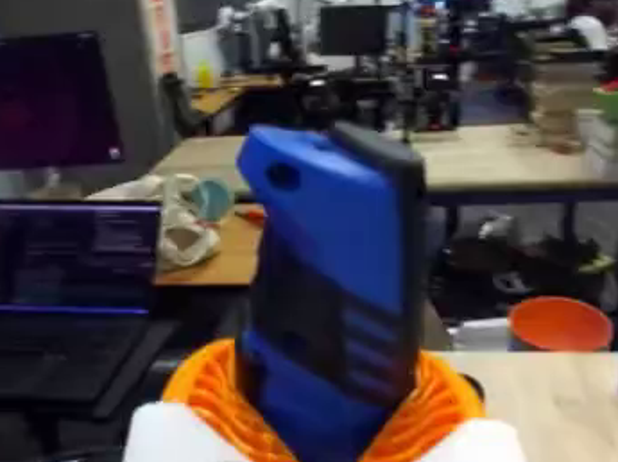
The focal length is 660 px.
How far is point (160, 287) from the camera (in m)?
1.407
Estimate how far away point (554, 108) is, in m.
2.503
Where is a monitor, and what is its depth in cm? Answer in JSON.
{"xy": [9, 95], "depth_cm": 173.4}
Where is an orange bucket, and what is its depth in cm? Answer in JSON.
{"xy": [559, 325], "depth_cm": 106.4}
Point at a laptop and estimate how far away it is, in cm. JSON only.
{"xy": [42, 337], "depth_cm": 98.3}
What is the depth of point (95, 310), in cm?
103.9
